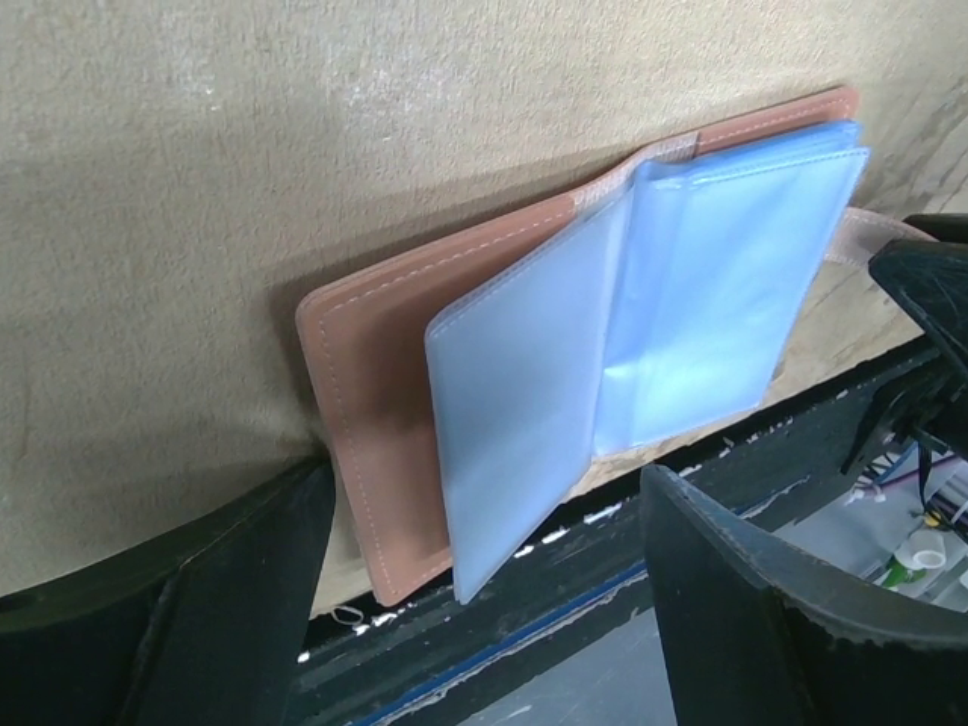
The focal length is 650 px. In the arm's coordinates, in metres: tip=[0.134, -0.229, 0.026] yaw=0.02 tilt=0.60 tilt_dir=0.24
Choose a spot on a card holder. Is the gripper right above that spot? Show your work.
Card holder: at (613, 347)
Spot straight below the gripper: (483, 475)
Offset right in the picture ≈ 0.048 m
Offset up in the picture ≈ 0.007 m
Picture right, in the arm's axes = (cos(yaw), sin(yaw)) = (cos(0.02), sin(0.02)) = (1.000, 0.020)
Picture up, in the arm's axes = (-sin(yaw), cos(yaw)) = (-0.020, 1.000)
Move = offset right * picture right + offset up * picture up = 0.048 * (1.000, 0.020) + 0.007 * (-0.020, 1.000) = (0.048, 0.008) m
Goal = tip + move = (0.134, -0.229) + (0.048, 0.008) = (0.182, -0.221) m
Distance to move = sqrt(0.048^2 + 0.008^2) = 0.049 m
Lined up (within 0.02 m)? 0.049 >= 0.02, so no
